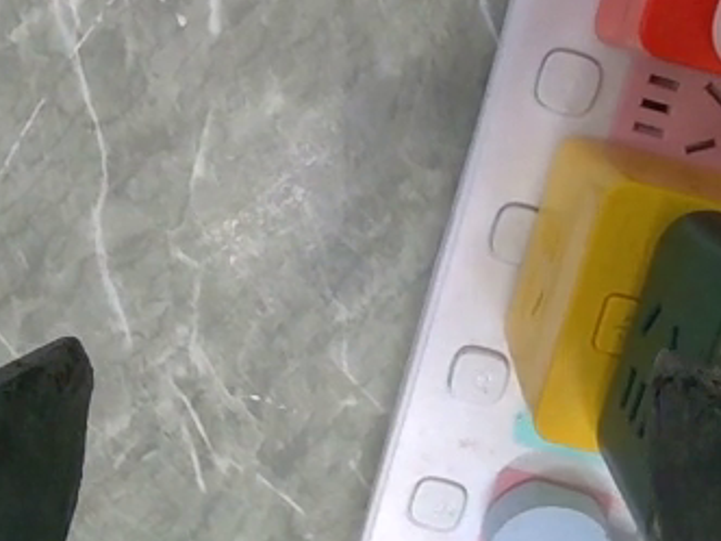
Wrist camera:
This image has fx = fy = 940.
[request] Can you tell how far point (96, 31) is from the camera, in cm? Digits only.
[reply] 28.4
[request] Tell me by how much point (207, 363) is farther from the camera than point (507, 237). Answer in cm. Digits only.
[reply] 5.8
[request] How far is point (450, 492) from me, looking through this camera, in cm? Digits only.
[reply] 27.3
[request] Please report the distance between the lens and point (142, 346). Answer in cm. Digits only.
[reply] 30.9
[request] Depth of point (415, 81) from the viewer, in cm? Digits only.
[reply] 27.5
